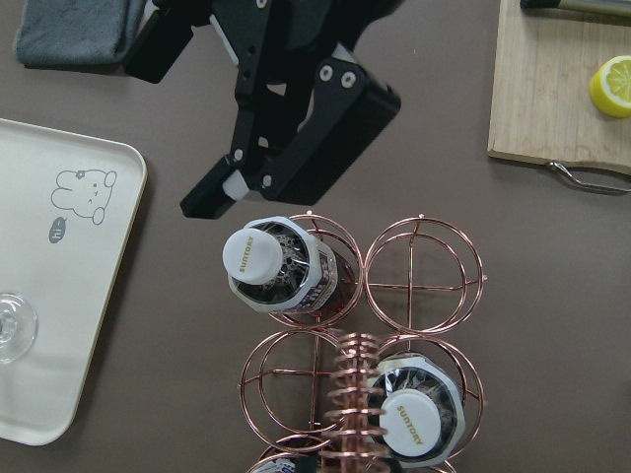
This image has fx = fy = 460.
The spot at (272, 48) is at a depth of 193 mm.
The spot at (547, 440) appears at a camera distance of 426 mm.
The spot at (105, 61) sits 501 mm from the camera.
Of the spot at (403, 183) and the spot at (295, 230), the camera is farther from the spot at (403, 183).
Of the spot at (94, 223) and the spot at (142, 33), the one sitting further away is the spot at (94, 223).
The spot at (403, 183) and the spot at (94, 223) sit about 325 mm from each other.
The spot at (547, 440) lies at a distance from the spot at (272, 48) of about 425 mm.
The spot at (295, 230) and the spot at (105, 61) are 339 mm apart.
